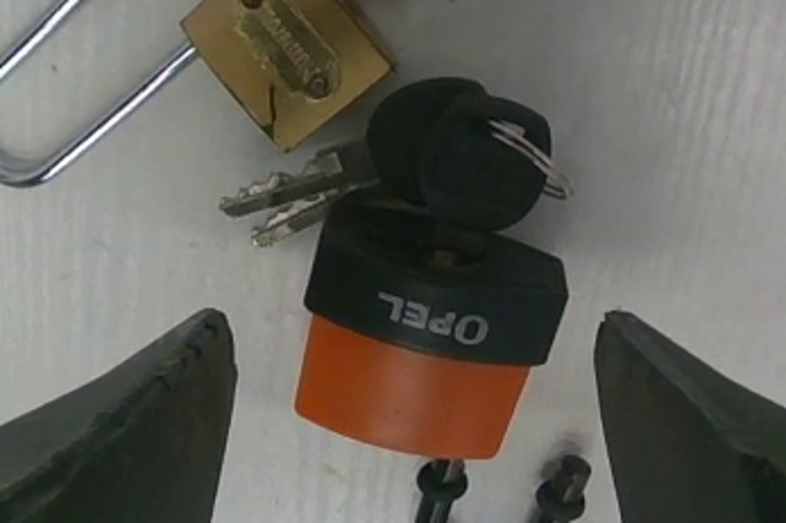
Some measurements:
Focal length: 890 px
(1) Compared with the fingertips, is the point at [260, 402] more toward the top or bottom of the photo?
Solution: bottom
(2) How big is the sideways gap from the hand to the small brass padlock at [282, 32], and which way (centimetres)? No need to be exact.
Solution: left by 2 centimetres
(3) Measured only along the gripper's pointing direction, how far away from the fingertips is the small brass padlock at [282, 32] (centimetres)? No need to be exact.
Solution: 4 centimetres
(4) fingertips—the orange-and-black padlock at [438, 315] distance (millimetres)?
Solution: 6 millimetres
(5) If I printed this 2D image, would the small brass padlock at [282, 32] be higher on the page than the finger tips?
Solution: yes
